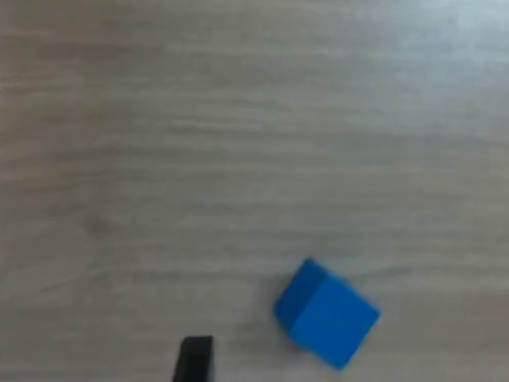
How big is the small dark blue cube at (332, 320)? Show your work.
Actual span ~ 3.4 cm
Endpoints: (287, 288), (362, 341)
Span in the image = sqrt((362 - 287)**2 + (341 - 288)**2) = 92 px
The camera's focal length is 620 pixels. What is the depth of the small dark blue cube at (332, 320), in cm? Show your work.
Depth = focal length * actual span / span in the image = 620 * 3.4 / 92 = 22.9 cm
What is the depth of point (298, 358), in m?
0.244
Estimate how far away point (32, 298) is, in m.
0.222
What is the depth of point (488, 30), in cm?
25.6
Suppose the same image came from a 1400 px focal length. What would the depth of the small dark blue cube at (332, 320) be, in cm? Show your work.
Depth = focal length * actual span / span in the image = 1400 * 3.4 / 92 = 51.7 cm
